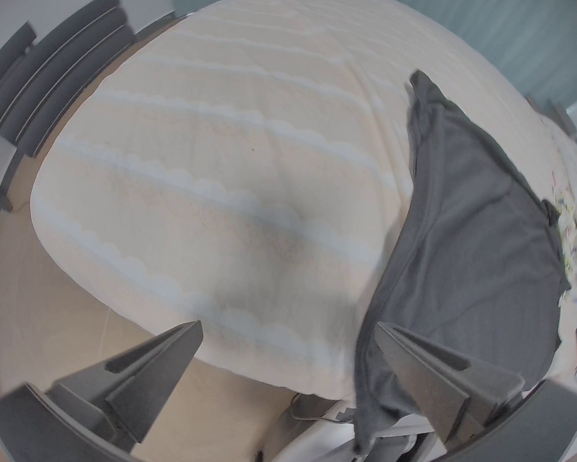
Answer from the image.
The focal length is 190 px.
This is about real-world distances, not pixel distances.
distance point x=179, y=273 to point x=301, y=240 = 8.9 cm
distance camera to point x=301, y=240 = 13.1 cm
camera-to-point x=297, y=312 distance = 12.0 cm
